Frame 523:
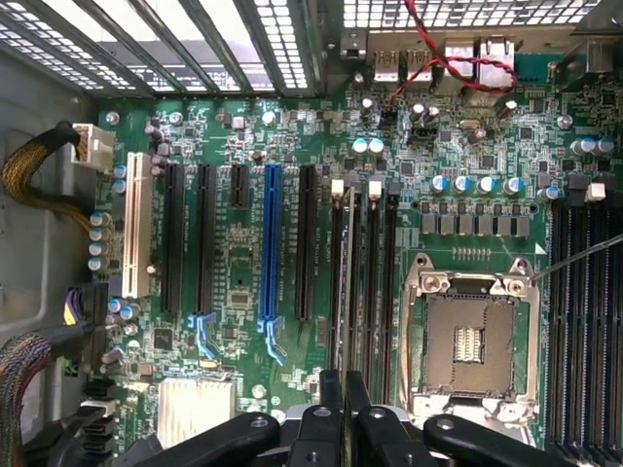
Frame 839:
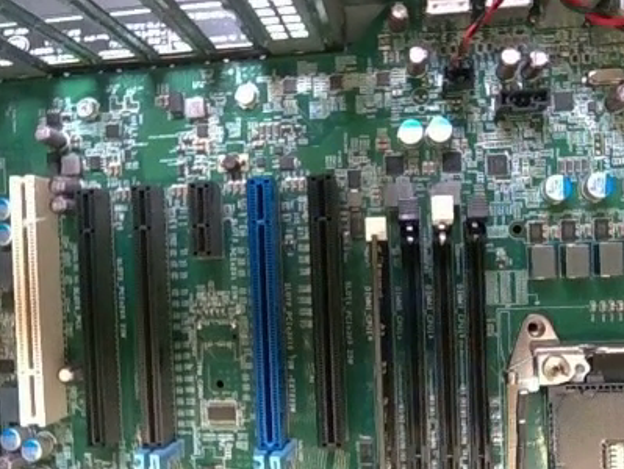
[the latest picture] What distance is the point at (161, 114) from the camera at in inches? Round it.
around 9 inches

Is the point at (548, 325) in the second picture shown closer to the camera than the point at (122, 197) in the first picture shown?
yes

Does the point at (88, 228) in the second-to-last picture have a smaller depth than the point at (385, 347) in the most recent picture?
no

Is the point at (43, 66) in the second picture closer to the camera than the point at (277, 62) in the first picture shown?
no

